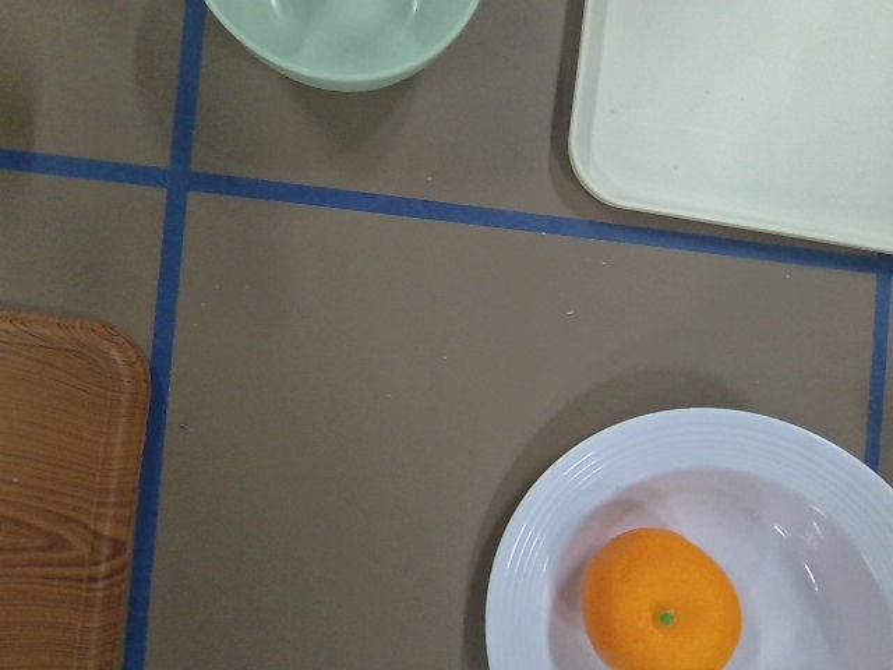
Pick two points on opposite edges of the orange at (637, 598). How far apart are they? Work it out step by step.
True size: about 7.7 cm
Edges: (582, 598), (737, 598)
Size in pixels = 737 - 582 = 155 px
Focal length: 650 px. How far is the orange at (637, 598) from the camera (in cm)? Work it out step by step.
Distance from the camera = focal length * true size / size in pixels = 650 * 7.7 / 155 = 32.3 cm
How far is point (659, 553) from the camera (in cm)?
32.4
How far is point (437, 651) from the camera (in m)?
0.342
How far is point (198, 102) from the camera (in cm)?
32.9
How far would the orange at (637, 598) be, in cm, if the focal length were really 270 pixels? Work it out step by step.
Distance from the camera = focal length * true size / size in pixels = 270 * 7.7 / 155 = 13.4 cm
